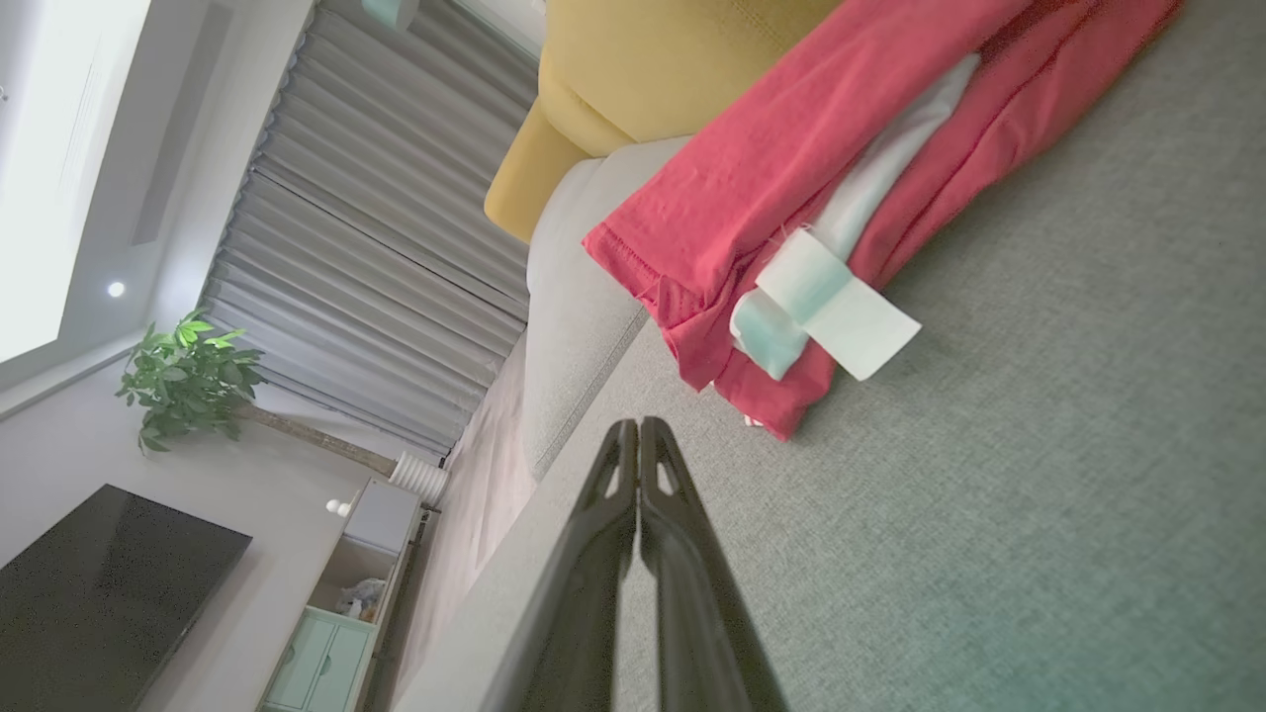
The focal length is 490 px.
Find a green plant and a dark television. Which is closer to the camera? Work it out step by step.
Green plant: pixel (187, 381), depth ≈ 272.2 cm
Dark television: pixel (100, 584), depth ≈ 192.7 cm
Comparison: 192.7 < 272.2
Closer to the camera: dark television
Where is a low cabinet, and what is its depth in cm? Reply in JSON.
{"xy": [320, 662], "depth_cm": 197.9}
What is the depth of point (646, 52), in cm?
66.4
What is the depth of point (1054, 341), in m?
0.132
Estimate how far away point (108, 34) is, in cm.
204.6
